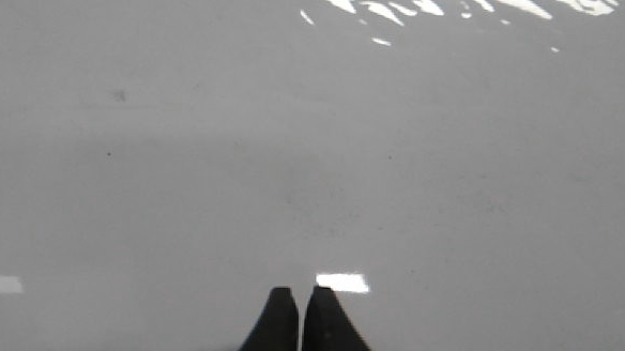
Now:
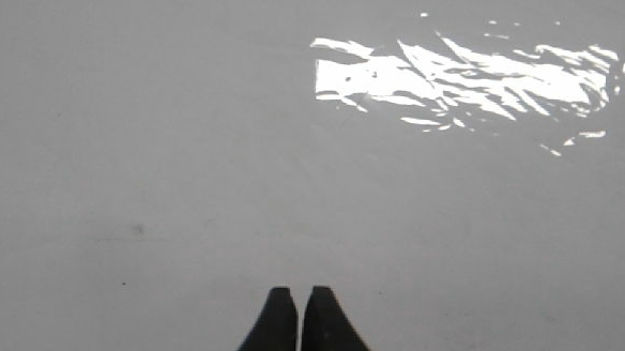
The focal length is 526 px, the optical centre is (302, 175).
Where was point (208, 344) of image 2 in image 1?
[208, 205]
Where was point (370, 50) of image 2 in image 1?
out of view
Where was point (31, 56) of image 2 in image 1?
out of view
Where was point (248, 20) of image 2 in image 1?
out of view
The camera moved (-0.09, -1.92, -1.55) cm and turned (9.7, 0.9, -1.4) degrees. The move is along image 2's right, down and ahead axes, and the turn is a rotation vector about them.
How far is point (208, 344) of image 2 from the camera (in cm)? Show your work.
Same point in image 1: (208, 205)
Lens distortion: small
Corrected for the turn = (208, 205) rotated by (-9.7, -0.9, 1.4) degrees = (195, 294)
Shift in y = 294 - 344 = -50 px
Pixels from centre = 294 - 175 = 119 px
Depth = (focal length * move down - pixels from centre * move ahead) / shift = (526 * (-1.92) - 119 * (-1.55)) / (-50) = (-1009.92 - (-184.45)) / (-50) = -825.47 / (-50) = 16.5 cm
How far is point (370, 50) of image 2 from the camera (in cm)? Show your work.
Same point in image 1: out of view, so can't triangulate
Depth by eye: about 19.1 cm
